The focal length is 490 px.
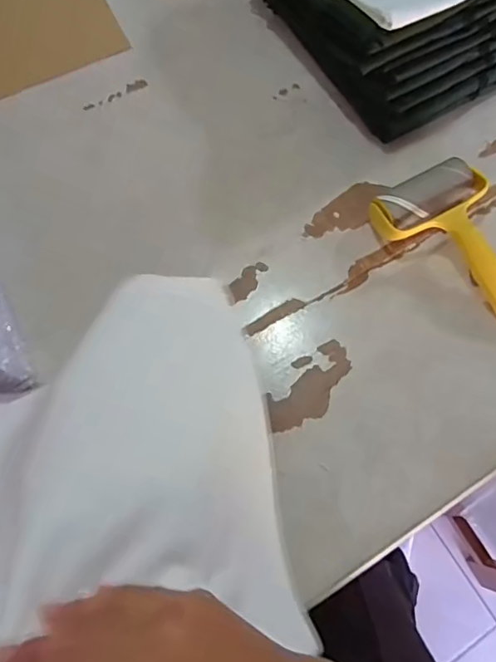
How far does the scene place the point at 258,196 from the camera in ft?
1.80

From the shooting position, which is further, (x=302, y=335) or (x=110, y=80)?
(x=110, y=80)

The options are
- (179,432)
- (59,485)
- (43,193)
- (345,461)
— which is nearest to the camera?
(59,485)

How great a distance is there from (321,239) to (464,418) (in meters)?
0.23

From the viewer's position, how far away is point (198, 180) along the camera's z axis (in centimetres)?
55.7

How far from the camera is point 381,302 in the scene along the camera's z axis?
0.49 m

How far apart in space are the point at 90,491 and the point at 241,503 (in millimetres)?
118

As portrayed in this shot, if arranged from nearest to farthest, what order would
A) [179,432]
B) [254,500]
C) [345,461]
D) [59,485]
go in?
[59,485] → [179,432] → [254,500] → [345,461]

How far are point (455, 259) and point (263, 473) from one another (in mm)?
287

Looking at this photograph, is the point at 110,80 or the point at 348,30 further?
the point at 110,80

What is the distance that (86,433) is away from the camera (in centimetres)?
32.7

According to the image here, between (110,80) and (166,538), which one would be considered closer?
(166,538)

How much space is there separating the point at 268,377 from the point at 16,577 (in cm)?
25.9

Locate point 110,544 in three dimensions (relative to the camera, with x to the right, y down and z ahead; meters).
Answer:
(-0.075, 0.118, 0.294)

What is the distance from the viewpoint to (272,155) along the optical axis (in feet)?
1.86

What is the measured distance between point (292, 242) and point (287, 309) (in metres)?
0.08

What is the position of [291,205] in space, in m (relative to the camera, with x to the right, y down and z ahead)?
(0.049, -0.142, 0.542)

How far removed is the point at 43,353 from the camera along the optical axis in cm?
51.2

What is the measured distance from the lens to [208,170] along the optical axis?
1.837 feet

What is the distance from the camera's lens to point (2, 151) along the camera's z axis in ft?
1.94

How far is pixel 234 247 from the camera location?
52.9 cm

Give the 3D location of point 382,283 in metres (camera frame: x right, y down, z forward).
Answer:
(0.138, -0.049, 0.493)
